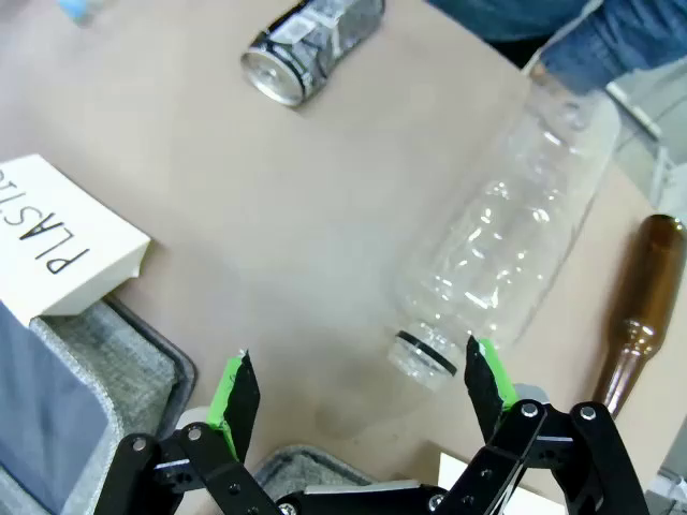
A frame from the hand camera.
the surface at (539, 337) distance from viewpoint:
10.4 inches
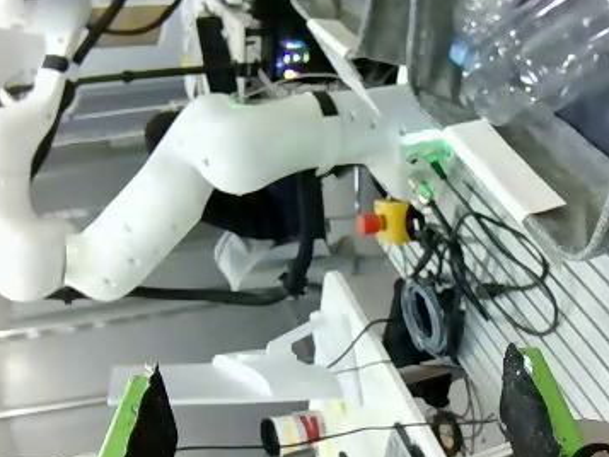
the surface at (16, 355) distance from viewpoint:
120.7 inches
